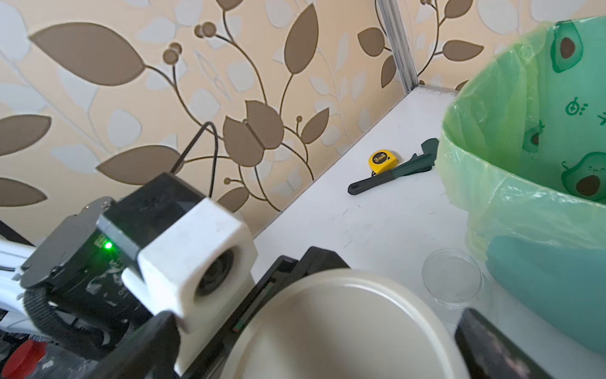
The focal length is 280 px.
Question: Quick one: depth of the green-lined bin at (493, 189) (inches)?
Answer: I'd say 8.5 in.

Question: What is the true 3D distance from the surface at (383, 247) to the green-lined bin at (493, 189) (inches)?
Answer: 13.1 in or so.

Question: Q: distance between the surface at (237, 83) and the surface at (564, 217) (inches)?
Answer: Straight line: 23.8 in.

